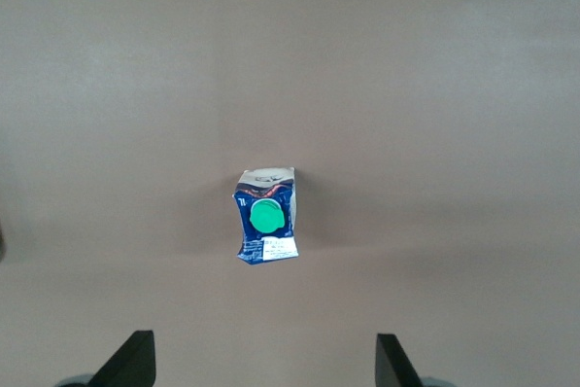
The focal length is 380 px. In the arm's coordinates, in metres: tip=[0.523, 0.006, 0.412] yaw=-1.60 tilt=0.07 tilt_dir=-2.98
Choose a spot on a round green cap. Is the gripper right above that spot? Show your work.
Round green cap: at (266, 213)
Going straight down, the gripper lands at: (277, 225)
Offset right in the picture ≈ -0.010 m
Offset up in the picture ≈ 0.012 m
Picture right, in the arm's axes = (cos(yaw), sin(yaw)) = (cos(-1.60), sin(-1.60)) = (-0.029, -1.000)
Picture up, in the arm's axes = (-sin(yaw), cos(yaw)) = (1.000, -0.029)
Move = offset right · picture right + offset up · picture up = -0.010 · (-0.029, -1.000) + 0.012 · (1.000, -0.029) = (0.012, 0.010) m
New position = tip + move = (0.523, 0.006) + (0.012, 0.010) = (0.535, 0.016) m
Distance to move = √(0.012² + 0.010²) = 0.016 m
Lined up (within 0.02 m)? 0.016 < 0.02, so yes
